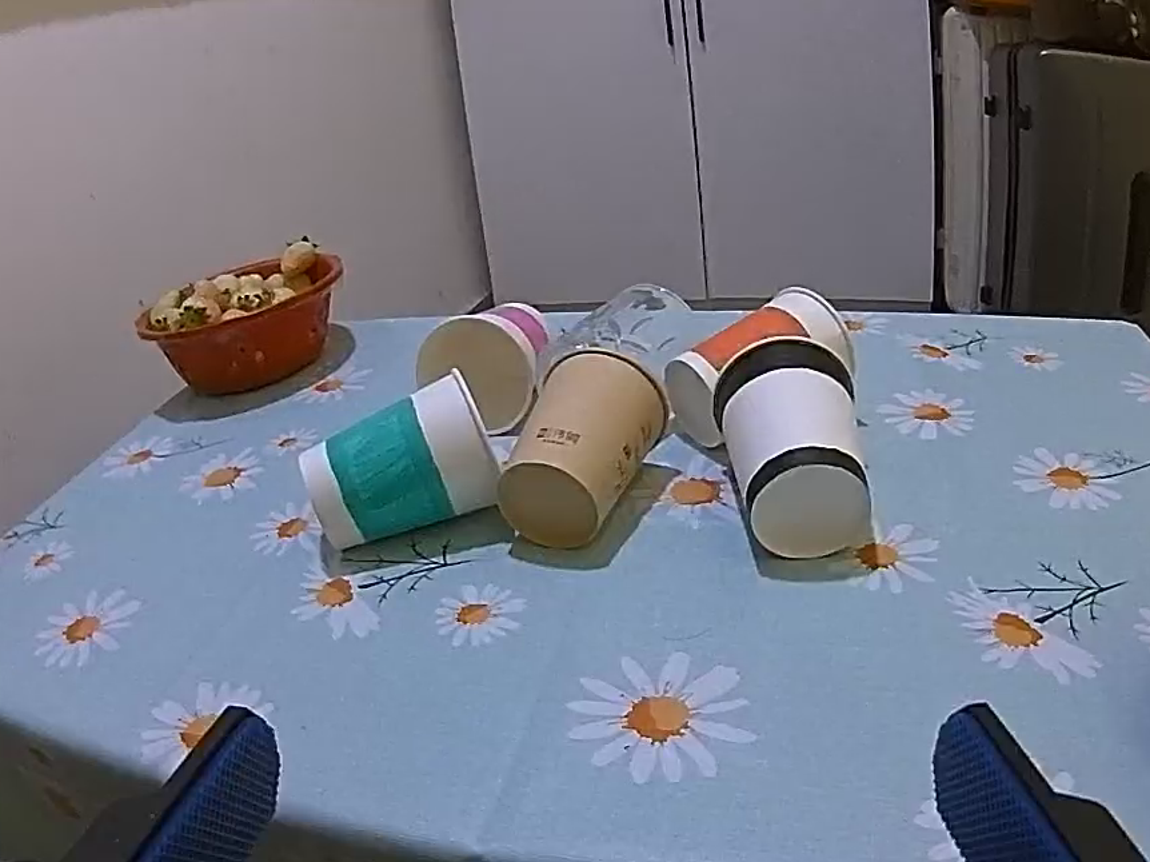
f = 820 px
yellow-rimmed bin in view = nope
the black-banded white cup range from camera (m) = 0.336
brown paper cup visible = yep
the teal-banded white cup longest visible dimension (m) = 0.092
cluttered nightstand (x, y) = not in the image
